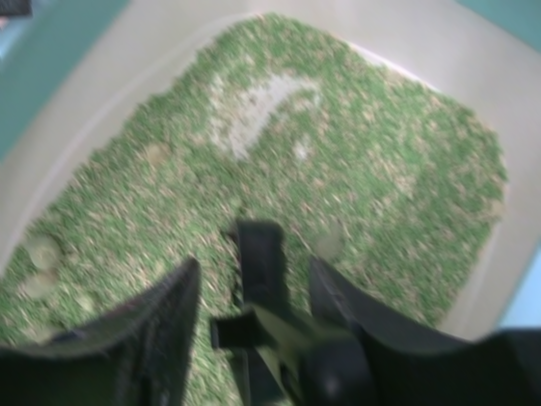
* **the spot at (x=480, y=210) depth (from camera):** 10.7 inches
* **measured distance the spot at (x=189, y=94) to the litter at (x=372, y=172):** 6.9 inches
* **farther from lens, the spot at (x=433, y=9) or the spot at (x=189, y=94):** The spot at (x=189, y=94)
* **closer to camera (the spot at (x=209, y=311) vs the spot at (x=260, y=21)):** The spot at (x=209, y=311)
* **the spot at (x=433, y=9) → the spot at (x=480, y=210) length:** 5.6 inches
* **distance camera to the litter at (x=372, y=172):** 11.6 inches
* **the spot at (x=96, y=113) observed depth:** 11.9 inches
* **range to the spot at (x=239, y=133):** 13.1 inches
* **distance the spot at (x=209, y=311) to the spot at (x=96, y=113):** 7.1 inches
